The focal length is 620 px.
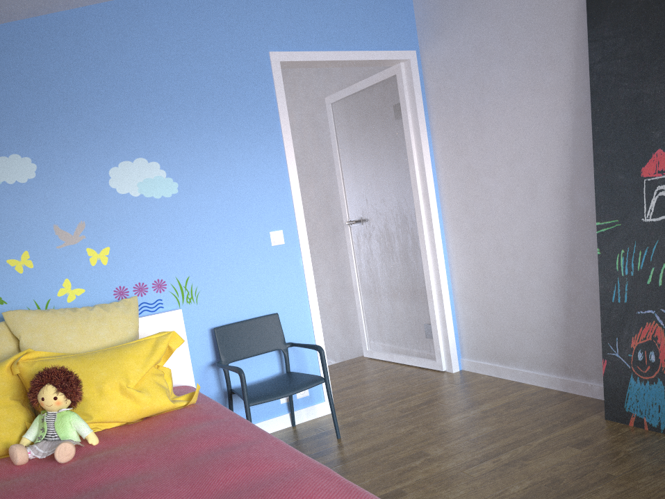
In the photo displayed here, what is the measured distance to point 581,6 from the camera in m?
2.98

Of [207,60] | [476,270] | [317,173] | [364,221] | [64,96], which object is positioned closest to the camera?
[64,96]

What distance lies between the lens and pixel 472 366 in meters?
4.05

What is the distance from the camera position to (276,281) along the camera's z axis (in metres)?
3.52

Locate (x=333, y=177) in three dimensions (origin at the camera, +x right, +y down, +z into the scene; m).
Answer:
(0.01, -0.61, 5.28)

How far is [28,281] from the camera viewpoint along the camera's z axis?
291cm

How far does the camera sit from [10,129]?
114 inches

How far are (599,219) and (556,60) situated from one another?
86 cm

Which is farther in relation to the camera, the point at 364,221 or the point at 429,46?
the point at 364,221

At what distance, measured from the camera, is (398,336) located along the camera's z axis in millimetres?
4527

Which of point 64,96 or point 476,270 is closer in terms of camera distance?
point 64,96

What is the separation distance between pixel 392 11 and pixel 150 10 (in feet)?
5.02

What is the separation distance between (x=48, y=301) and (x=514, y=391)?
255cm

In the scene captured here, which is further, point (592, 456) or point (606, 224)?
point (606, 224)

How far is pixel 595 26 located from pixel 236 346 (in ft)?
7.72

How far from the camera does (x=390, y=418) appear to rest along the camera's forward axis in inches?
134

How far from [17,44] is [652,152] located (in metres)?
2.91

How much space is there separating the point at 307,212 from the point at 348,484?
4259 millimetres

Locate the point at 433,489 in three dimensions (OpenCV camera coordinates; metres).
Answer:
(0.41, 0.98, 2.46)

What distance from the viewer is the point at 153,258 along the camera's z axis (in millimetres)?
3188

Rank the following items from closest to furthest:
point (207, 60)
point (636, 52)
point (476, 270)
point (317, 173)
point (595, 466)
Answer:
1. point (595, 466)
2. point (636, 52)
3. point (207, 60)
4. point (476, 270)
5. point (317, 173)

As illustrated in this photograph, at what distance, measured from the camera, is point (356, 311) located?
5297 mm

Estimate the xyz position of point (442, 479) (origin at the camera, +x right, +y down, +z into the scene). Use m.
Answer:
(0.46, 0.97, 2.54)
